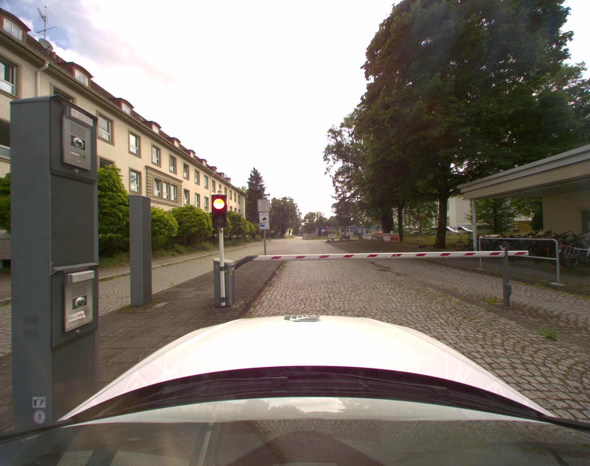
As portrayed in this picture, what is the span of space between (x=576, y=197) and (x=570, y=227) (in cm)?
143

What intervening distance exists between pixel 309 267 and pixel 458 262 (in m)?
6.64

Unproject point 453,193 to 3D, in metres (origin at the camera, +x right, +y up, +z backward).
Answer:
(11.33, 2.77, -16.17)

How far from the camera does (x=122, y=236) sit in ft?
48.8

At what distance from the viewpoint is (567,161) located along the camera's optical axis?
718 cm

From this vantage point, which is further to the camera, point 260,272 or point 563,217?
point 563,217

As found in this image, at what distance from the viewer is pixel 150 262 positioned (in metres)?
13.9

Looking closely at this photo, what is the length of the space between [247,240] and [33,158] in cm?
4348

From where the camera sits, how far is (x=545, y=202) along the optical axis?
11.6 meters

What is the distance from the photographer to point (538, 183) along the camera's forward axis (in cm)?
816

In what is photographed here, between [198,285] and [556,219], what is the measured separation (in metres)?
16.7

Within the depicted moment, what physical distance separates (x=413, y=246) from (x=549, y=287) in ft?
49.6

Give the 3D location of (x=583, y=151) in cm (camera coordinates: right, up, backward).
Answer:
(863, 240, -671)

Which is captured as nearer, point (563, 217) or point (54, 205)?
point (54, 205)

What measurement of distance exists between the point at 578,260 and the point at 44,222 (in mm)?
12478

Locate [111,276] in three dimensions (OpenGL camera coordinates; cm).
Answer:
(-834, -195, -981)

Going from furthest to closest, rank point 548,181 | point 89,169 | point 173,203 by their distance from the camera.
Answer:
1. point 173,203
2. point 548,181
3. point 89,169

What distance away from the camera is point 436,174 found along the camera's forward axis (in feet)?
43.9

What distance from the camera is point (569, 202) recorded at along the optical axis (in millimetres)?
10561

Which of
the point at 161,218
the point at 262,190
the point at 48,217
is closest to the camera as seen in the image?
the point at 48,217

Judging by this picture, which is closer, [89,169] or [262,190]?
[89,169]

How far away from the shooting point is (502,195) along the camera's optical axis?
34.2 feet

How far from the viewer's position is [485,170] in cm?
1245
